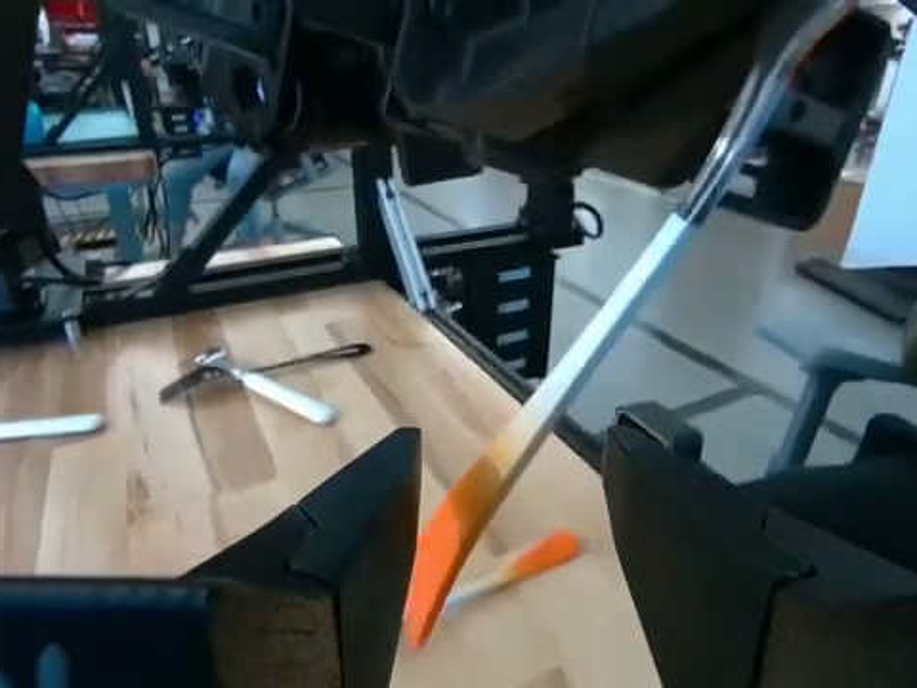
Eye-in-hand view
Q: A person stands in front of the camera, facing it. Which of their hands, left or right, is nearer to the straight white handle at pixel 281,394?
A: Right.
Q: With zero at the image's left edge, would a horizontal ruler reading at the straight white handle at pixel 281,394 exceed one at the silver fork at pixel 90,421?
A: Yes.
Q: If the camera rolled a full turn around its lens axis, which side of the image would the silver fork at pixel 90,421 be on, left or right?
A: Left.
